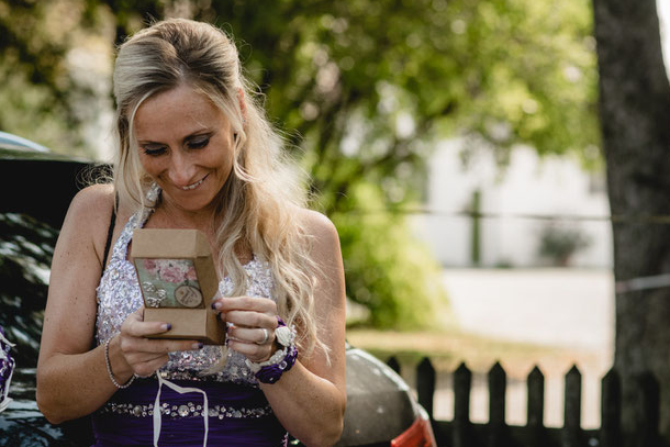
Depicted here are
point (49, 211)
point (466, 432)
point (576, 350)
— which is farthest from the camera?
point (576, 350)

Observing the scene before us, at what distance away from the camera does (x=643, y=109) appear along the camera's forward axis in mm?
5454

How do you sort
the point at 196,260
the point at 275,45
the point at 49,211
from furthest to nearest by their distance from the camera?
the point at 275,45 > the point at 49,211 > the point at 196,260

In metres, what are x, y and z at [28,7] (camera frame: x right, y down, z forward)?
(-3.56, -2.51, 11.10)

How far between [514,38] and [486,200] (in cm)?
2298

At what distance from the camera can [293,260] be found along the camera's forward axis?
2.17m

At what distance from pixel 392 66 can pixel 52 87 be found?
162 inches

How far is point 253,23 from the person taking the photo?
30.9 feet

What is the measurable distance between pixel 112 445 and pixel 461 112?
426 inches

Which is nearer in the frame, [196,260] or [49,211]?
[196,260]

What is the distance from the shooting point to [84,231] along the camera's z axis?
210 centimetres

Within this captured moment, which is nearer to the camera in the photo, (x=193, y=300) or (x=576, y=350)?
(x=193, y=300)

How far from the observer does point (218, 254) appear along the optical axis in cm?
217

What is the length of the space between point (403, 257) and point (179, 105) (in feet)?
42.5

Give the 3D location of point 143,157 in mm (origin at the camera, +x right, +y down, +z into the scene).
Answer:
(-409, -141, 2050)

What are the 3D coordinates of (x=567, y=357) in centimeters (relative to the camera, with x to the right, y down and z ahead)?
(302, 174, 1256)

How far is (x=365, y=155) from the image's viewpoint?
1394 cm

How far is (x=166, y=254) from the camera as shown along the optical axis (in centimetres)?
171

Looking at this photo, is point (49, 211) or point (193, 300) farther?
point (49, 211)

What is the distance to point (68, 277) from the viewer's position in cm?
205

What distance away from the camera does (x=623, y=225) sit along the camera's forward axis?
5490mm

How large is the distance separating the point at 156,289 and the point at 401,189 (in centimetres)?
1287

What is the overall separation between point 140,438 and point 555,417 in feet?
22.6
